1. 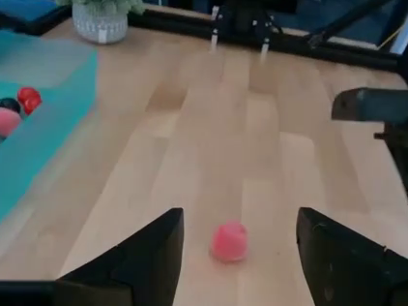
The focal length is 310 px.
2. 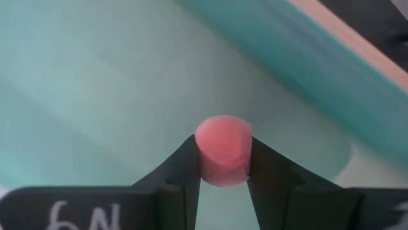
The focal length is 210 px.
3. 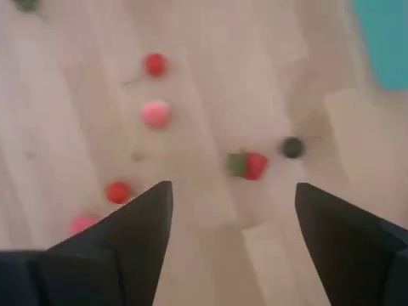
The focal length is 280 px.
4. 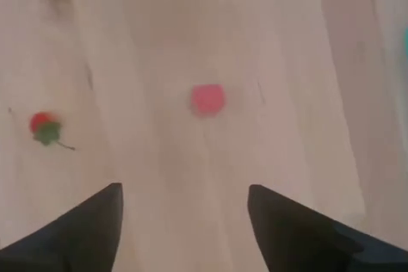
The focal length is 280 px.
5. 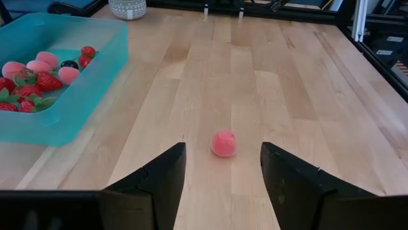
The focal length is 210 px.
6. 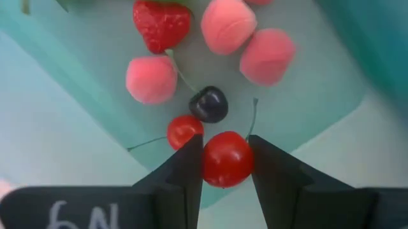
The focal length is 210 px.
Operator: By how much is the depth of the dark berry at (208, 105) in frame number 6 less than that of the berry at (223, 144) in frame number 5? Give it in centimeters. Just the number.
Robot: 12.2
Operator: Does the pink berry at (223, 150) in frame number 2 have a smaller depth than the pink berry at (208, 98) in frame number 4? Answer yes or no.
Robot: Yes.
